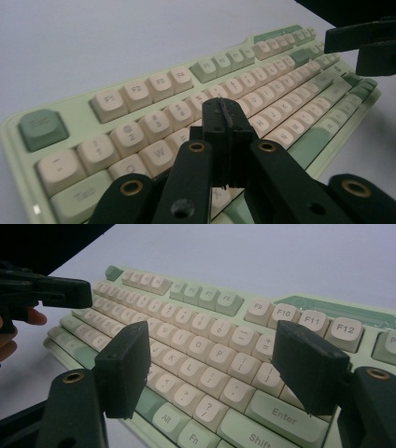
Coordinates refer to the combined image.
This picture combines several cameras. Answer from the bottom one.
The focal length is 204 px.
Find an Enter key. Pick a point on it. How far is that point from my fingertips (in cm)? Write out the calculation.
Where the fingertips would meet: pixel (213, 347), depth ~ 11.2 cm
Enter key: pixel (282, 414), depth ~ 11.3 cm
Ahead = object depth - fingertip depth = 11.3 - 11.2 = 0.1 cm
Right of the fingertips ~ 3.9 cm
Down from the fingertips ~ 3.8 cm
Distance = sqrt(ahead**2 + right**2 + down**2) = sqrt(0.1**2 + 3.9**2 + 3.8**2) = 5.4 cm
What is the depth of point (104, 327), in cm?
21.0
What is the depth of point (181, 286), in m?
0.20
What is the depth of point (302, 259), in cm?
22.8
